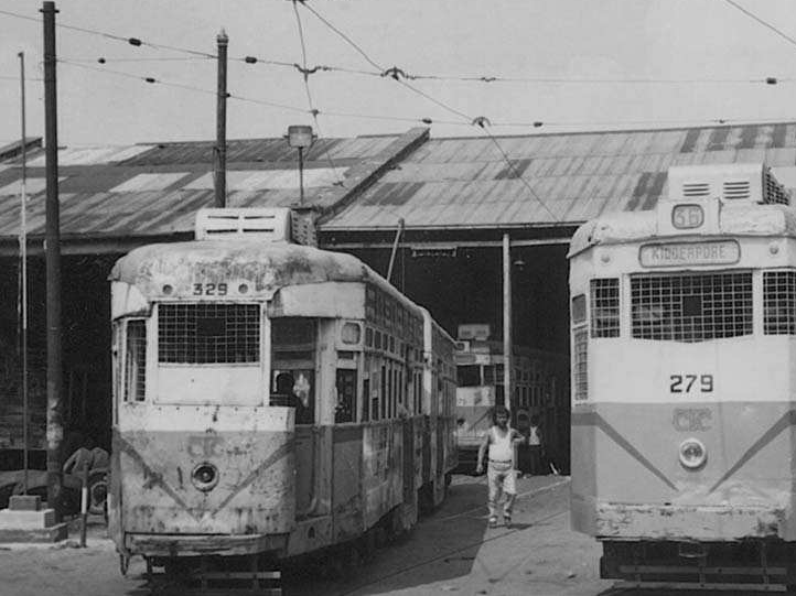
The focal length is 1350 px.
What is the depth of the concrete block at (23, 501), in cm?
1607.8
